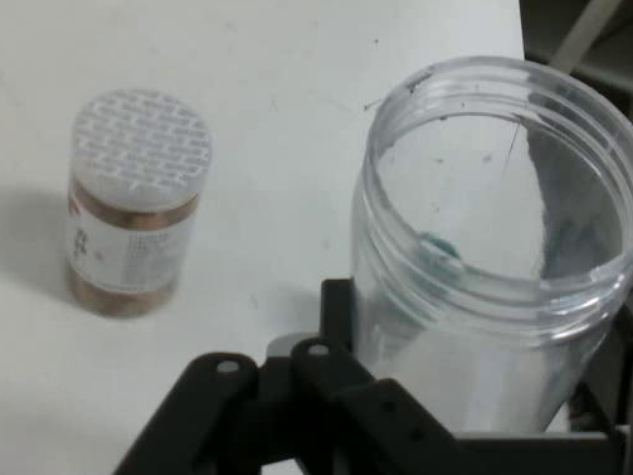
(1) How far from the camera would you say the desk at pixel (252, 54) is? I need it in cm.
Solution: Around 58.6 centimeters.
(2) How far away from the viewer does the point at (285, 112) sit? I need it in cm.
Solution: Around 56.2 centimeters.
